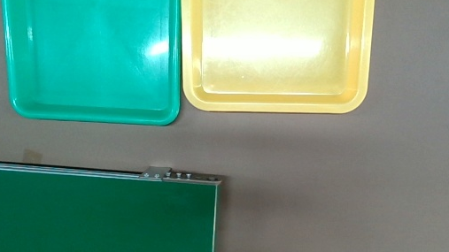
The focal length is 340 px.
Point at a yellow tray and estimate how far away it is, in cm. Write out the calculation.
Position in the image: (278, 20)
Opposite edges: (182, 27), (372, 27)
Size in the image = 372 - 182 = 190 px
Real size ≈ 26.4 cm
Distance from the camera = focal length · real size / size in the image = 340 · 26.4 / 190 = 47.2 cm
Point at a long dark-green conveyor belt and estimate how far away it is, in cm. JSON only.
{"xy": [83, 219], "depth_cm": 49.1}
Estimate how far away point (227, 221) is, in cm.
56.0
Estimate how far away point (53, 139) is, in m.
0.54
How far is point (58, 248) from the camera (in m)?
0.50
